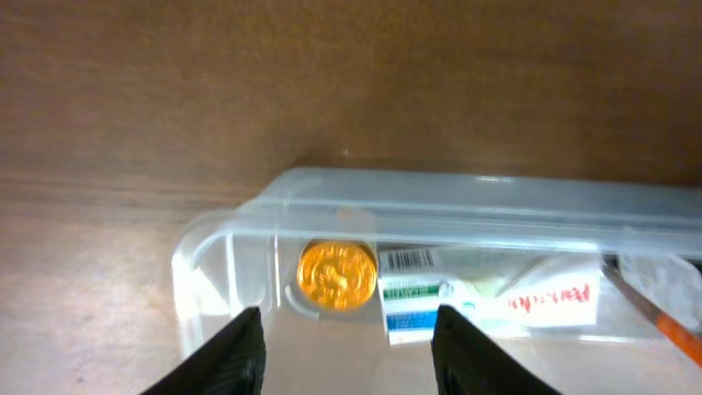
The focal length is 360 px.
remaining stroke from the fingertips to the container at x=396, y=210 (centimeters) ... 12.3
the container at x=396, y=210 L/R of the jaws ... right
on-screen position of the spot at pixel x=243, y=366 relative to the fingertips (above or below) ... below
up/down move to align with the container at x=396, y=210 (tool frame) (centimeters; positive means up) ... -3.1
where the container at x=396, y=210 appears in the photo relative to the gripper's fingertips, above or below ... above
